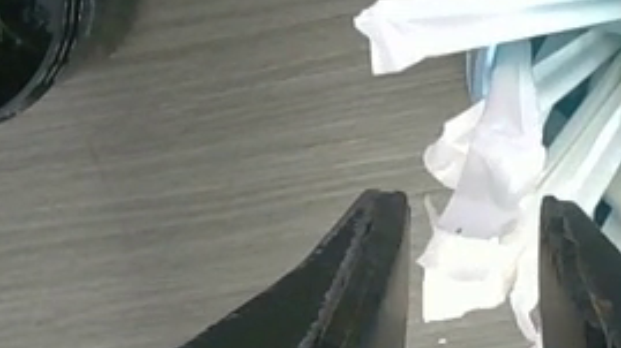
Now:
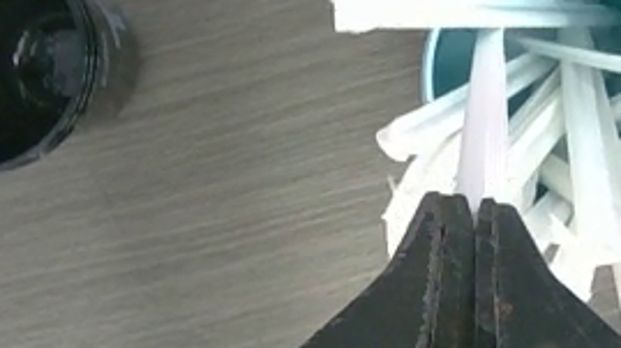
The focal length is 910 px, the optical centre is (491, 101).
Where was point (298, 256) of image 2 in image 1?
[306, 233]
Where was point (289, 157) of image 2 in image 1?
[302, 121]
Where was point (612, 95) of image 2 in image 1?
out of view
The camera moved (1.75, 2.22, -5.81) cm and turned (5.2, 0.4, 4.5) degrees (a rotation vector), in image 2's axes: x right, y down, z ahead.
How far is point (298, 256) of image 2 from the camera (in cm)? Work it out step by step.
In image 1: (306, 233)
Lens distortion: small
With the camera's turn undone = (306, 233) rotated by (-5.2, -0.4, -4.5) degrees = (310, 334)
Parallax in y = 334 - 256 = 78 px
Pixels from centre = 334 - 101 = 233 px
Depth = (focal length * move down - pixels from centre * move ahead) / parallax = (910 * 2.22 - 233 * (-5.81)) / 78 = (2020.2 - (-1353.73)) / 78 = 3373.93 / 78 = 43.3 cm
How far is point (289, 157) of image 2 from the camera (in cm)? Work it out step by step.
In image 1: (302, 121)
Lens distortion: small
With the camera's turn undone = (302, 121) rotated by (-5.2, -0.4, -4.5) degrees = (299, 219)
Parallax in y = 219 - 157 = 62 px
Pixels from centre = 219 - 101 = 118 px
Depth = (focal length * move down - pixels from centre * move ahead) / parallax = (910 * 2.22 - 118 * (-5.81)) / 62 = (2020.2 - (-685.58)) / 62 = 2705.78 / 62 = 43.6 cm
